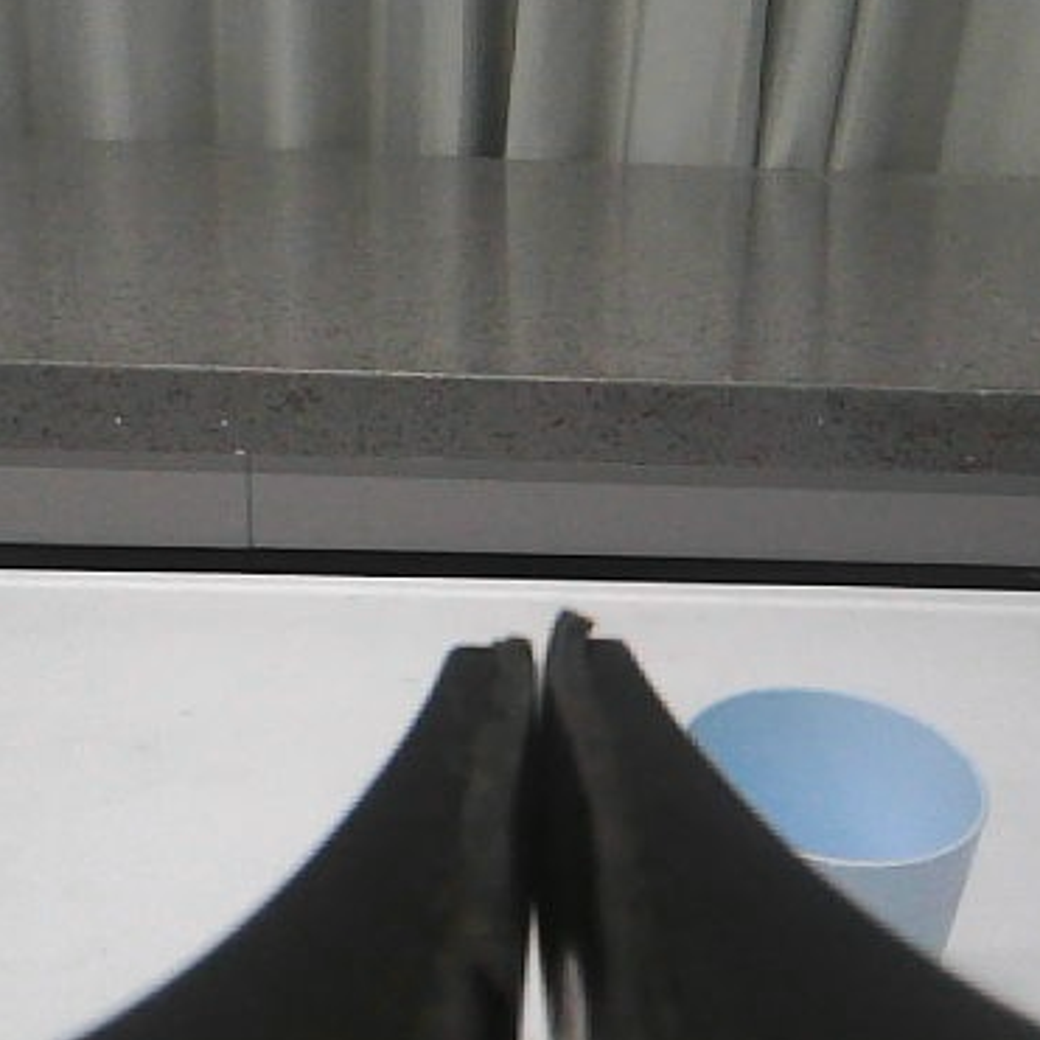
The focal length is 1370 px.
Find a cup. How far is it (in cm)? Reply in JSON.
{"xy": [842, 803], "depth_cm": 38.8}
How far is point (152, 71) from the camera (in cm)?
112.2
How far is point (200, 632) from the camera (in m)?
0.561
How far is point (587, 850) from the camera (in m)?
0.089
